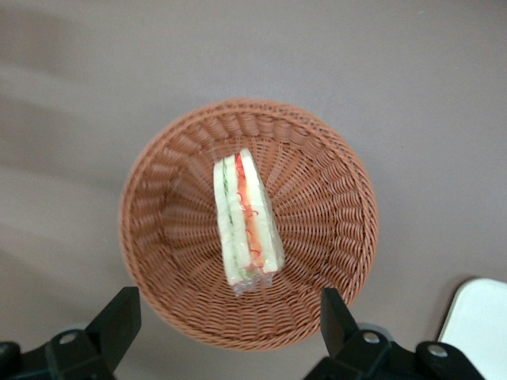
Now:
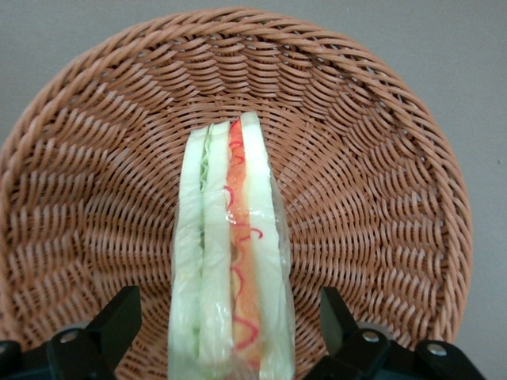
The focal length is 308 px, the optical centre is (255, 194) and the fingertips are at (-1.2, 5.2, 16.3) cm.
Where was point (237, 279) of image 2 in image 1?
[249, 234]
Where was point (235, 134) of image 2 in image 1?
[238, 162]
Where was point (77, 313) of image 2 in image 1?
[169, 274]
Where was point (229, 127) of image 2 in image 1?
[234, 158]
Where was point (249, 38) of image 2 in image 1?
[238, 112]
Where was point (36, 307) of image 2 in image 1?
[150, 270]
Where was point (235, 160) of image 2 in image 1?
[240, 177]
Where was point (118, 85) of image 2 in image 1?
[173, 146]
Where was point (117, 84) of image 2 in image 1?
[172, 146]
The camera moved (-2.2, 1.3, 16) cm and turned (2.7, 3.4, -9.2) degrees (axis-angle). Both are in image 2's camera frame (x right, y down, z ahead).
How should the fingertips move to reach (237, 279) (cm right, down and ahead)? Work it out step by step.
Same point in image 1: (249, 234)
Lens distortion: small
With the camera's turn undone = (249, 234) rotated by (-2.7, -3.4, 9.2) degrees = (223, 246)
Shift in y = 246 − 279 = -33 px
Pixels from centre = 246 − 194 = 52 px
Depth = (focal length × move down − pixels from centre × move ahead) ÷ shift = (308 × 1.3 − 52 × 16) ÷ (-33) = (400.4 − 832) ÷ (-33) = -431.6 ÷ (-33) = 13.1 cm
Right of the camera = (x − centre x) × depth ÷ focal length = (237 − 255) × 13.1 ÷ 308 = -0.8 cm
Down from the camera = (y − centre y) × depth ÷ focal length = (279 − 194) × 13.1 ÷ 308 = 3.6 cm
Offset = (right, down, depth) − fingertips = (-0.8, 3.6, 13.1) − (-1.2, 5.2, 16.3) = (0.4, -1.6, -3.2) cm
Would the fingertips close on that exact spot? no
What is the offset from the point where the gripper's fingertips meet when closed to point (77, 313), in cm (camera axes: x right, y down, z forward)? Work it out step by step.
Same point in image 1: (169, 274)
Lens distortion: small
With the camera's turn undone = (169, 274) rotated by (-2.7, -3.4, 9.2) degrees = (134, 275)
Shift in x = 134 − 77 = 57 px
Pixels from centre = 134 − 255 = -121 px
Depth = (focal length × move right − pixels from centre × move ahead) ÷ shift = (308 × (-2.2) − (-121) × 16) ÷ 57 = (-677.6 − (-1936)) ÷ 57 = 1258.4 ÷ 57 = 22.1 cm
Right of the camera ≈ -12.9 cm
Down from the camera ≈ 8.7 cm
Offset = (right, down, depth) − fingertips = (-12.9, 8.7, 22.1) − (-1.2, 5.2, 16.3) = (-11.7, 3.5, 5.8) cm
Would the fingertips close on that exact spot? no
